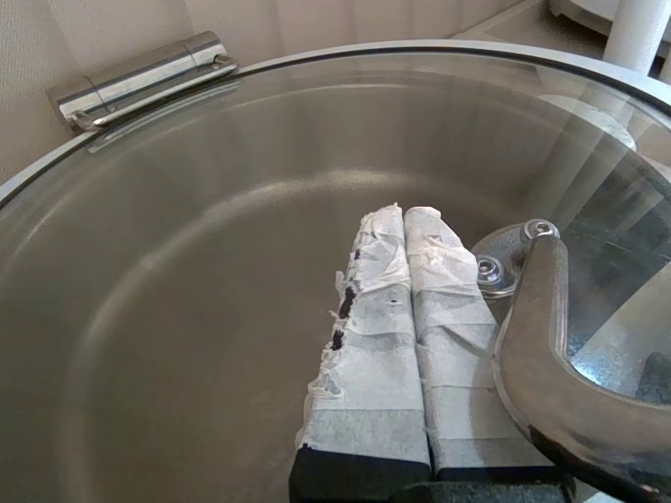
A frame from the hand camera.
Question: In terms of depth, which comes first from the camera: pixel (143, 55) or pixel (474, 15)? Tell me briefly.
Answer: Going with pixel (143, 55).

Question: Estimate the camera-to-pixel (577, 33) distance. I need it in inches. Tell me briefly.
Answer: About 22.3 inches from the camera.

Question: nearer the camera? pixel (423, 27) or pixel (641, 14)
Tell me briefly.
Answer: That's pixel (641, 14).

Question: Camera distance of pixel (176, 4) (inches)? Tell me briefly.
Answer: The depth is 13.9 inches.

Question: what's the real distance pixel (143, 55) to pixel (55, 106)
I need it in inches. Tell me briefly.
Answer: About 2.6 inches apart.

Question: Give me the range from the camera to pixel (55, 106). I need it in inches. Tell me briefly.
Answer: It's 12.2 inches away.

